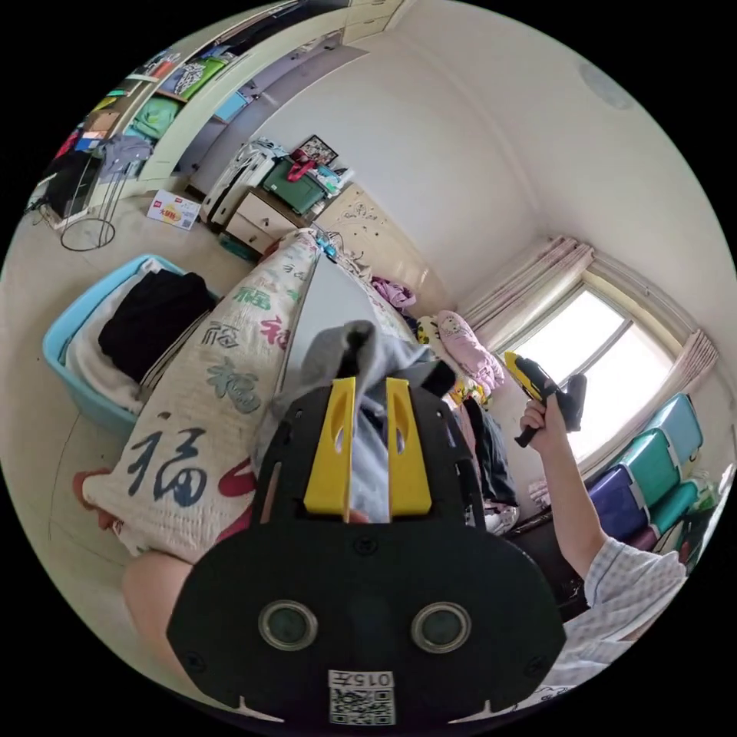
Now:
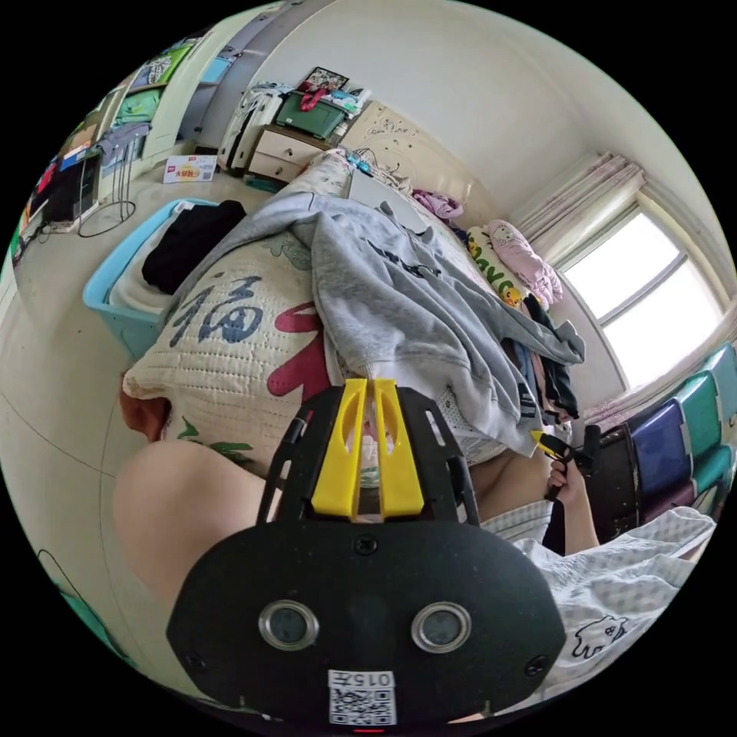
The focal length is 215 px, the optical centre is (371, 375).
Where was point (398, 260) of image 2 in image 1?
hidden
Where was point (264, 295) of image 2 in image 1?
[208, 453]
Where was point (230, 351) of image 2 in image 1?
[183, 515]
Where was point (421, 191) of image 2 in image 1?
[379, 278]
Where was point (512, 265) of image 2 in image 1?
[457, 355]
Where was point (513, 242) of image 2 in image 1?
[459, 333]
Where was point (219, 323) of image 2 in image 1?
[169, 484]
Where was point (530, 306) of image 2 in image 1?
[469, 406]
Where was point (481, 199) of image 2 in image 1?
[433, 288]
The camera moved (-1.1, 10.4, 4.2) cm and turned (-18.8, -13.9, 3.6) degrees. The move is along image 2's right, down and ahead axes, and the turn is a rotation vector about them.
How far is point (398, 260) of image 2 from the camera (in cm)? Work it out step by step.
Match in image 1: hidden, so can't triangulate
Depth ~ 39.3 cm
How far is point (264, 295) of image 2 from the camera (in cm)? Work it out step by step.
Match in image 1: (208, 453)
Lens distortion: too large to triangulate
Depth ~ 19.4 cm
